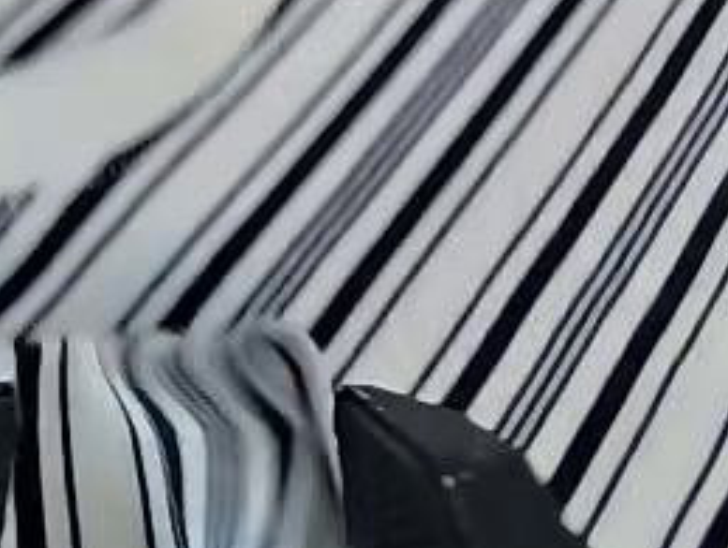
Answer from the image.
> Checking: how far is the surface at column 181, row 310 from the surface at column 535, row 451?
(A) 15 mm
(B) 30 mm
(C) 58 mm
(C) 58 mm
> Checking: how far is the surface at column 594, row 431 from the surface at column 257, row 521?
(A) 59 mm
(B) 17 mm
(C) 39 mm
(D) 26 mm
(A) 59 mm
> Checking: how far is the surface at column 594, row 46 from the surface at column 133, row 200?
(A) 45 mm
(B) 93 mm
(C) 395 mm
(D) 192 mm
(B) 93 mm
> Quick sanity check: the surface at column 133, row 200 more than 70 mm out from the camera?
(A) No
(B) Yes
(B) Yes
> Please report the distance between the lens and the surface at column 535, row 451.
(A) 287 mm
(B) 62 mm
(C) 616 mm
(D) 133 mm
(D) 133 mm
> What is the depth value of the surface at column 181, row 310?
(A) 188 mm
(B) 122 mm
(B) 122 mm
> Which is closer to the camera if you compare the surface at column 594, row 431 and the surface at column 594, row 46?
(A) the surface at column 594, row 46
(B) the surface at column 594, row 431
(B) the surface at column 594, row 431
